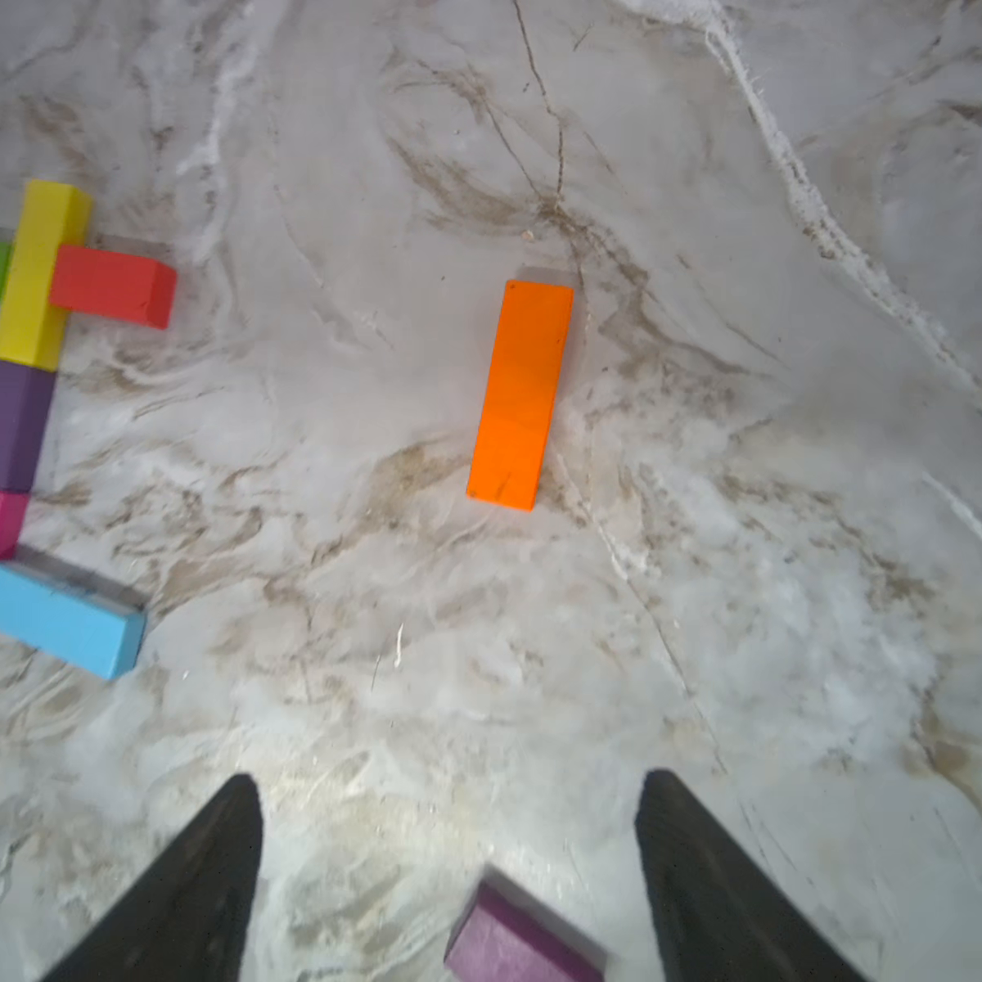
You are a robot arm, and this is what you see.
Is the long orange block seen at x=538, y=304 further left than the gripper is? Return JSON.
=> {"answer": false}
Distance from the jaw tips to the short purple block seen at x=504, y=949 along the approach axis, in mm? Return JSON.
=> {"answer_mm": 58}
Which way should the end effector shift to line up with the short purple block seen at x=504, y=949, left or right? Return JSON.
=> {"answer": "right"}
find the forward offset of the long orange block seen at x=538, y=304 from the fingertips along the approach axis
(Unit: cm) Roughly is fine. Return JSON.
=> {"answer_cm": 18}
